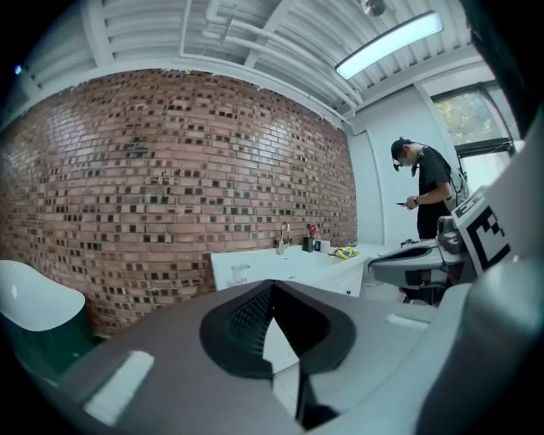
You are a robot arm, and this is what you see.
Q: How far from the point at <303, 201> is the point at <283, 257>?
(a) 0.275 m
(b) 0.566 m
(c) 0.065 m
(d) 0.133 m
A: b
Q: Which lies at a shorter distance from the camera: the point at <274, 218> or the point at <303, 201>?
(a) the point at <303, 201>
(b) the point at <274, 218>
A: b
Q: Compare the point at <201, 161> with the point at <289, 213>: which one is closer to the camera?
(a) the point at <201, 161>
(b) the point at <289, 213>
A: a
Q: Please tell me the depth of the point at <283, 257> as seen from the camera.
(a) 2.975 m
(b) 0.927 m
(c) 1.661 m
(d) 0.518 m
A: b
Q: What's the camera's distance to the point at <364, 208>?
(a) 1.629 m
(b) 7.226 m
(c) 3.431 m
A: a
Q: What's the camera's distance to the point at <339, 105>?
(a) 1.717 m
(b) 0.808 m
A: a
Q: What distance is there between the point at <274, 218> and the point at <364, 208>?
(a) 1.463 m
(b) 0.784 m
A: a
